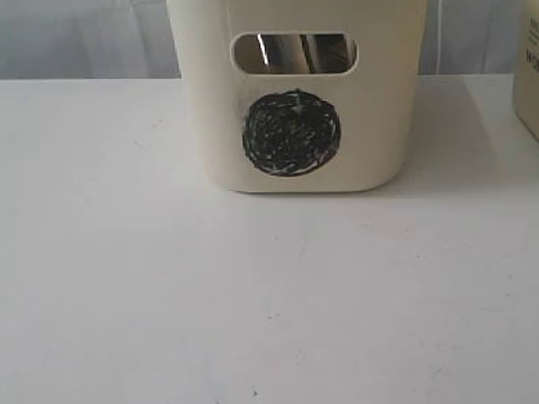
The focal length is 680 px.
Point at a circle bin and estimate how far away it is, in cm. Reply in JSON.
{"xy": [276, 133], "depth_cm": 46.1}
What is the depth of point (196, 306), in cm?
40.0
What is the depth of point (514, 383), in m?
0.343
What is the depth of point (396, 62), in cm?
43.8
